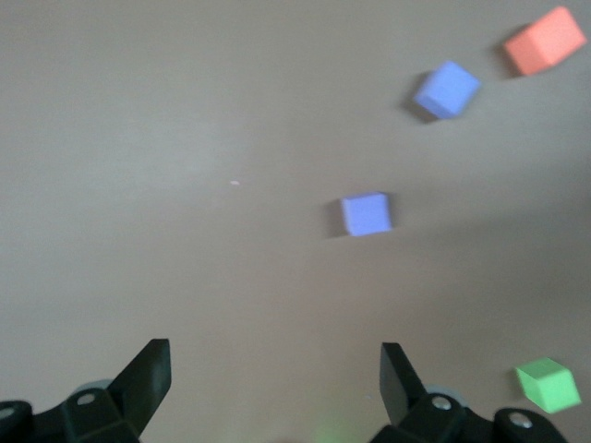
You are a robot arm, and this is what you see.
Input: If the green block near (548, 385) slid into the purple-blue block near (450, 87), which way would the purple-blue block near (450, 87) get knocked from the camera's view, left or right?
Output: left
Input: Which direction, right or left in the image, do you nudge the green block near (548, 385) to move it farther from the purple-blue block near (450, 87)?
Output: right
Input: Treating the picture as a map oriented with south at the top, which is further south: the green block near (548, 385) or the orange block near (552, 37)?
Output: the orange block
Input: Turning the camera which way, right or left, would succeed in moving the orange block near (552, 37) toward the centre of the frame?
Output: right
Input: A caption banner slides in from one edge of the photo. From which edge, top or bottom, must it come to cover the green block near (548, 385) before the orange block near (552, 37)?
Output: bottom
